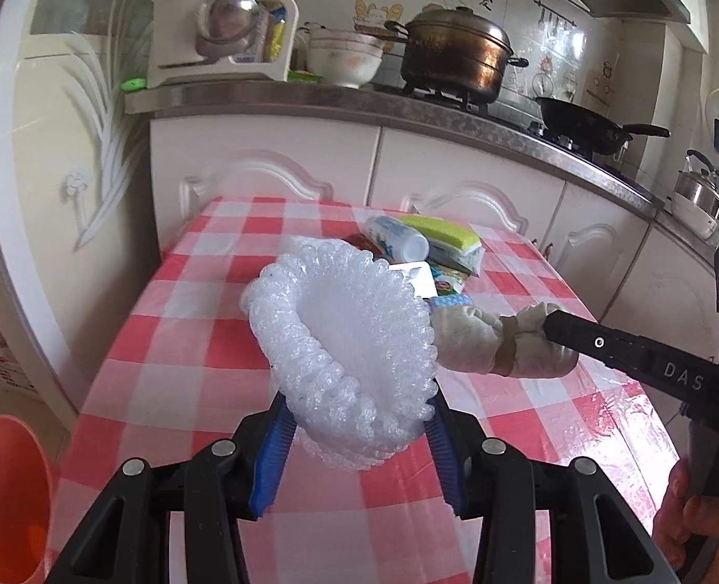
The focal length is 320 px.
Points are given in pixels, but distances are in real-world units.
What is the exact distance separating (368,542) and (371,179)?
517 mm

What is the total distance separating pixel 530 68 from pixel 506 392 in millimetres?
1172

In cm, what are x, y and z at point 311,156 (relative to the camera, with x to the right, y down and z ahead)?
(-8.0, -22.7, 49.3)

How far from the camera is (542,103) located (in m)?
0.69

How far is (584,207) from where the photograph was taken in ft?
1.93

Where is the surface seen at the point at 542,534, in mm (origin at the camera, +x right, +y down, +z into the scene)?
(125, 164, 142)

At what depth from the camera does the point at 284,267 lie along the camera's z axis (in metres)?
0.12

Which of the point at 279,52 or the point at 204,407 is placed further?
the point at 279,52

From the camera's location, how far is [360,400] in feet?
0.29

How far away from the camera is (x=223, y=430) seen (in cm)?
18.7

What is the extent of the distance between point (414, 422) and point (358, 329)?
39 mm

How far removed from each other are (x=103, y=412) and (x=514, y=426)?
0.33 m

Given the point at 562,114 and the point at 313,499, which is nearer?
the point at 313,499

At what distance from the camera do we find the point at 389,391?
0.311 ft

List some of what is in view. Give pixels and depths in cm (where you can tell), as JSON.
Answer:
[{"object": "pot", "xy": [454, 56], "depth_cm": 53.1}, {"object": "red checked table", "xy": [196, 378], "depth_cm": 21.5}, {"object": "dish rack", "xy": [173, 35]}, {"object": "white foam fruit net", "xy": [345, 347]}]

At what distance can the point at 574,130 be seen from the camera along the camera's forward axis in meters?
0.65

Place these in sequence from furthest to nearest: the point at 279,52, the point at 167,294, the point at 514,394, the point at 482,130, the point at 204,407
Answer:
the point at 482,130 > the point at 279,52 > the point at 167,294 > the point at 514,394 > the point at 204,407

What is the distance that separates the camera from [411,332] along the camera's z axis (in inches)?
4.21
